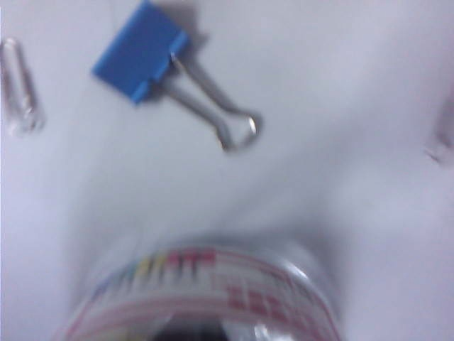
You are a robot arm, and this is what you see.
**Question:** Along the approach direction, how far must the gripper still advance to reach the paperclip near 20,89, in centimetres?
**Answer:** 3.4 cm

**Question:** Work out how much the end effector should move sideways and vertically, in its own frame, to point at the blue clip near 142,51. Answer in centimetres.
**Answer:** Left 1.6 cm, then up 6.3 cm

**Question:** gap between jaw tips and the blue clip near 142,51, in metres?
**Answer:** 0.072 m

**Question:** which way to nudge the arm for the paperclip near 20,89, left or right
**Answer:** Left

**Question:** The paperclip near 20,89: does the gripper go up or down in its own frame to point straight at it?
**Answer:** Up

